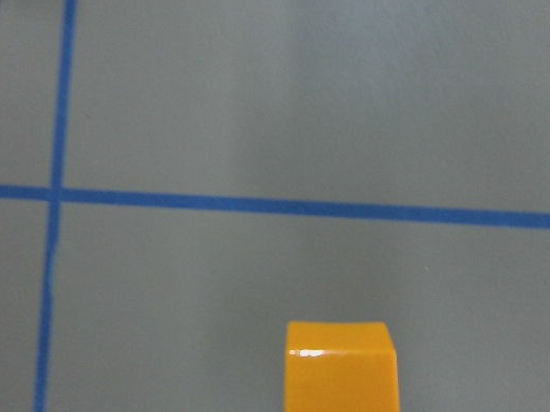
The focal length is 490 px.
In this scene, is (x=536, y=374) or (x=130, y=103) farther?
(x=130, y=103)

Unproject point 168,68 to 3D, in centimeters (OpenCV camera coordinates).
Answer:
(-7.5, -9.7, 34.7)

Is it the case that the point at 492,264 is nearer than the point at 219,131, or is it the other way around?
the point at 492,264

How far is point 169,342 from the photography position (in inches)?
13.22

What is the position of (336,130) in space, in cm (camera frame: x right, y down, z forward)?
(4.1, -5.0, 32.3)

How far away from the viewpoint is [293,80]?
1.082ft

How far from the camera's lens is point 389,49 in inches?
12.55

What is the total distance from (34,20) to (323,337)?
1.130 ft

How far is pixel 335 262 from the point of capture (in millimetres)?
318

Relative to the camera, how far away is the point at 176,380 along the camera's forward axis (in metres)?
0.333

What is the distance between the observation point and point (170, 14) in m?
0.348

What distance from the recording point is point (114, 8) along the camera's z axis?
1.170ft

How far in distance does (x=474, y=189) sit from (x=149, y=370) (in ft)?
0.817

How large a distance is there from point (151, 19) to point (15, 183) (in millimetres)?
156

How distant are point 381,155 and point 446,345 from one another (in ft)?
0.421

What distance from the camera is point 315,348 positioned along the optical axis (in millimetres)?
137

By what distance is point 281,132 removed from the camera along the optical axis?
12.96 inches

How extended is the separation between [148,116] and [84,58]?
67 millimetres

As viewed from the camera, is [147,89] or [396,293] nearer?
[396,293]

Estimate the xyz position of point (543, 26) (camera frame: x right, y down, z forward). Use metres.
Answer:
(0.171, -0.115, 0.301)

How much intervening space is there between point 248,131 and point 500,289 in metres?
0.193
